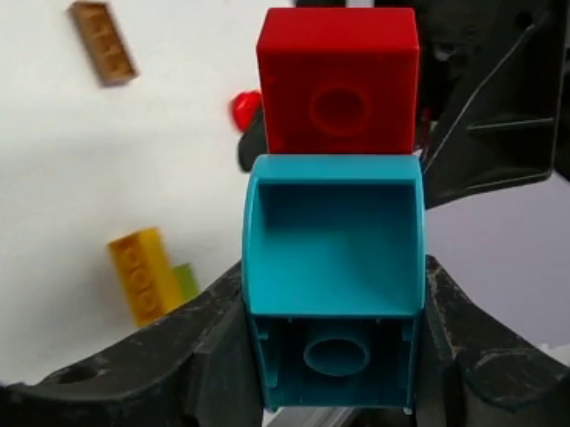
Does the blue plastic brick at <333, 227> sit sideways between the brown lego at <93, 19> and the image's right edge?
=> Yes.
A gripper starting at the camera moves straight at a fixed speed. Which of the blue plastic brick at <333, 227> or the brown lego at <93, 19> takes more time to reach?
=> The brown lego.
Plotting raw top-origin pixel (x, y) centers on a standard y-up chart, which point sits nearer the chart's bottom, the brown lego at <93, 19> or the blue plastic brick at <333, 227>?
=> The brown lego.
With the camera turning leftward, would whatever is at the centre of the current view leave the shot later or earlier than the brown lego at <93, 19>?
=> Earlier.
Sorting items by how far they are from the camera, farthest first, does the blue plastic brick at <333, 227> come after the brown lego at <93, 19>?
=> Yes.
